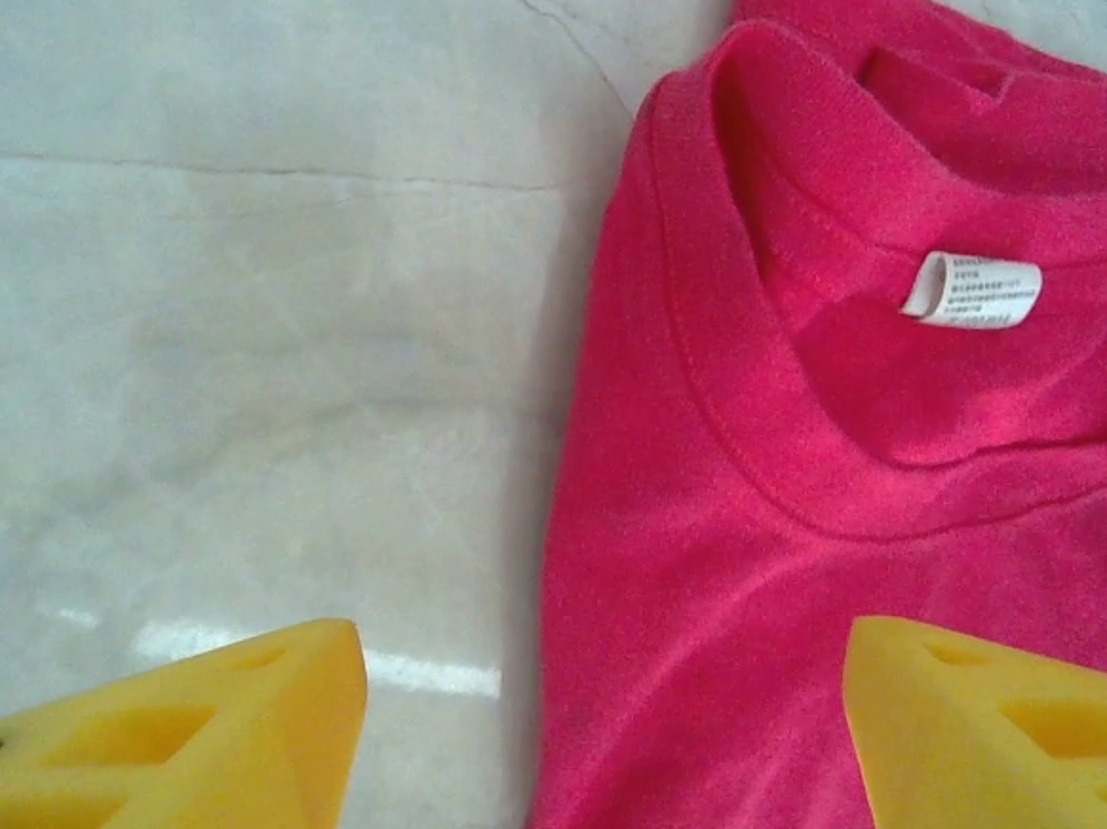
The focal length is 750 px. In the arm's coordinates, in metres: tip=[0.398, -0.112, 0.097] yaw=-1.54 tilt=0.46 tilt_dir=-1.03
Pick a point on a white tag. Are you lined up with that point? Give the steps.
White tag: pixel (965, 291)
Going straight down, the gripper lands at: (461, 468)
Offset right in the image ≈ 0.099 m
Offset up in the image ≈ 0.036 m
Image right, in the arm's axes = (cos(yaw), sin(yaw)) = (cos(-1.54), sin(-1.54)) = (0.031, -1.000)
Image up, in the arm's axes = (-sin(yaw), cos(yaw)) = (1.000, 0.031)
Move = offset right · image right + offset up · image up = 0.099 · (0.031, -1.000) + 0.036 · (1.000, 0.031) = (0.039, -0.098) m
Target = tip + move = (0.398, -0.112) + (0.039, -0.098) = (0.437, -0.210) m
Distance to move = √(0.039² + (-0.098)²) = 0.105 m
Lined up (within 0.02 m)? 0.105 ≥ 0.02, so no
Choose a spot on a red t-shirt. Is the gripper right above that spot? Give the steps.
Red t-shirt: pixel (796, 459)
Going straight down, the gripper lands at: (461, 468)
Offset right in the image ≈ 0.061 m
Offset up in the image ≈ 0.003 m
Image right, in the arm's axes = (cos(yaw), sin(yaw)) = (cos(-1.54), sin(-1.54)) = (0.031, -1.000)
Image up, in the arm's axes = (-sin(yaw), cos(yaw)) = (1.000, 0.031)
Move = offset right · image right + offset up · image up = 0.061 · (0.031, -1.000) + 0.003 · (1.000, 0.031) = (0.005, -0.061) m
Target = tip + move = (0.398, -0.112) + (0.005, -0.061) = (0.403, -0.173) m
Distance to move = √(0.005² + (-0.061)²) = 0.061 m
Lined up (within 0.02 m)? 0.061 ≥ 0.02, so no
